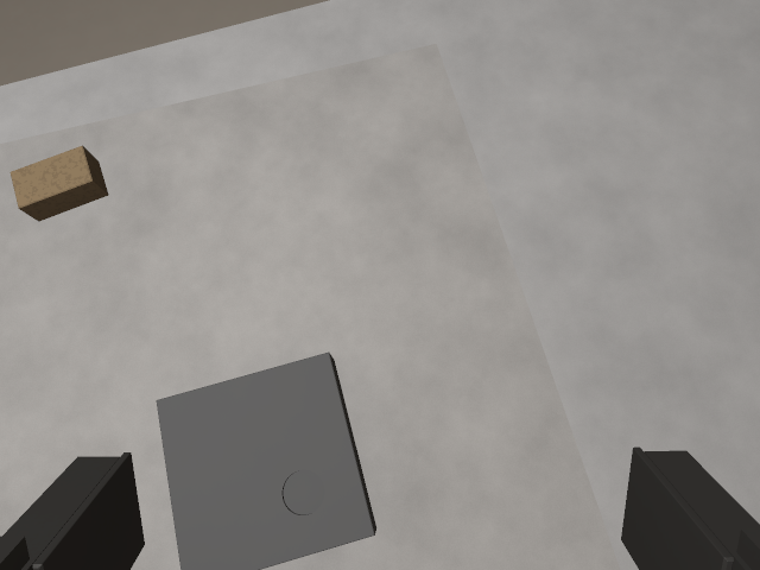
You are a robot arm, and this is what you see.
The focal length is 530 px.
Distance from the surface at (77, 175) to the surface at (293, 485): 29 centimetres
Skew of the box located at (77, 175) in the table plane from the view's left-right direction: 23 degrees
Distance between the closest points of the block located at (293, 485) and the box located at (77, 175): 19 centimetres
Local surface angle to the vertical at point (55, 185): 89 degrees
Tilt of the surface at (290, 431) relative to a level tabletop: 0 degrees
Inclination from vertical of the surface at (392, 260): 90 degrees
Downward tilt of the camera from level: 73 degrees
